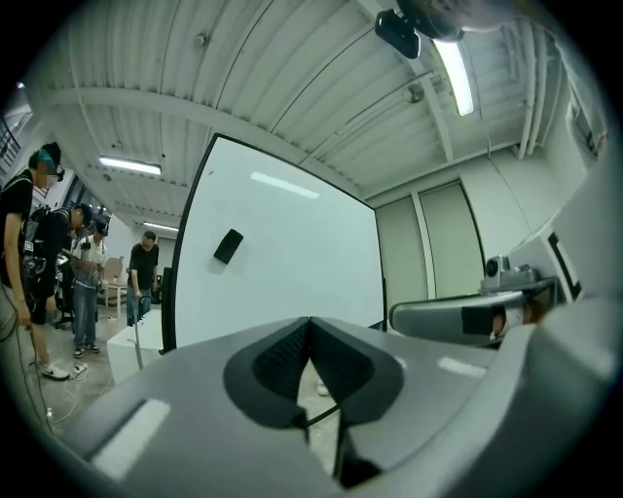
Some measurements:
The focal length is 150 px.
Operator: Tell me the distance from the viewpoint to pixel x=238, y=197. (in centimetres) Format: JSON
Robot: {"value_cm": 45.6}
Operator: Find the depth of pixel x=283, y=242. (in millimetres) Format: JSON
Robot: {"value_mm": 535}
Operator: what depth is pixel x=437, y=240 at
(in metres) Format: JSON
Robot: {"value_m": 1.721}
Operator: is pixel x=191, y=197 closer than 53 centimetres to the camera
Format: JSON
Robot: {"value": true}
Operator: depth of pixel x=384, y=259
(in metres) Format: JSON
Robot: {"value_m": 2.299}
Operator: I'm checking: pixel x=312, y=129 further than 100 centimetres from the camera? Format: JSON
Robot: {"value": true}
